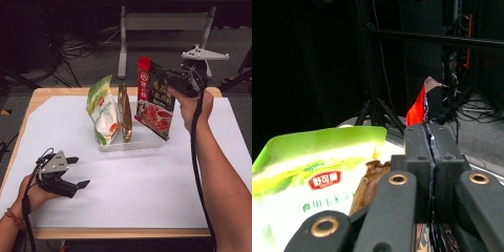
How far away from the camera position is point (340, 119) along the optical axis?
1.557m

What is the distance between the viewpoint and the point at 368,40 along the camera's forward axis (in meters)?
1.288

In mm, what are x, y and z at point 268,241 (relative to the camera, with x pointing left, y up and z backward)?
(121, -130, -270)

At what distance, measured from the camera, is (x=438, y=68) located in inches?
57.50

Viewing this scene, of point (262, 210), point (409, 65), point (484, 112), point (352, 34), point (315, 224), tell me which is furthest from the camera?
point (484, 112)

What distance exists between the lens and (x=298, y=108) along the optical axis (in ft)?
4.415

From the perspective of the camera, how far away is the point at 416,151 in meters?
0.082

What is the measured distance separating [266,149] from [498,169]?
133.7cm

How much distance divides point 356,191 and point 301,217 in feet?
0.305

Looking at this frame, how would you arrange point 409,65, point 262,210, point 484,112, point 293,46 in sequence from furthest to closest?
point 484,112 > point 409,65 > point 293,46 > point 262,210

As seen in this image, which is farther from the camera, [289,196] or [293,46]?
[293,46]

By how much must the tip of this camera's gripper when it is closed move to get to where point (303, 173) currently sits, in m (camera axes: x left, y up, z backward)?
(0.108, -0.049, -0.165)

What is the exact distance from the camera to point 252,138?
1.232 m

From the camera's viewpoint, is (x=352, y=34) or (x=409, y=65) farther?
(x=409, y=65)

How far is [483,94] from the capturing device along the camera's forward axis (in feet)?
5.833

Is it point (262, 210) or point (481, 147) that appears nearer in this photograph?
point (262, 210)

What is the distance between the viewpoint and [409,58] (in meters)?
1.518

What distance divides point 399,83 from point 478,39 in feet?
2.283

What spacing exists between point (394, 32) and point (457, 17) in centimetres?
77.1

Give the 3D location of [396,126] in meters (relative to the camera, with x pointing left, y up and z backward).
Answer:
(-0.127, -0.004, -1.523)

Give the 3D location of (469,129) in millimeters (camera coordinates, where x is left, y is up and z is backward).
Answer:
(-684, -27, -1629)

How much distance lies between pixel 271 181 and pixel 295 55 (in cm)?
111.2

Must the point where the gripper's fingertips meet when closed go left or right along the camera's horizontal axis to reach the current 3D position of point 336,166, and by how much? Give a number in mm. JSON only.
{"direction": "left", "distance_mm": 73}

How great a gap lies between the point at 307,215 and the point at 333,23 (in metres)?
1.240

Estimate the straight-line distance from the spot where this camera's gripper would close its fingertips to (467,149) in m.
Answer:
1.472

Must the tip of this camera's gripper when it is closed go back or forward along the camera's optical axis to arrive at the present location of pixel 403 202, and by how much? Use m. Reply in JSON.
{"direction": "back", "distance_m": 0.051}

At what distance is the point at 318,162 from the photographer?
283 millimetres
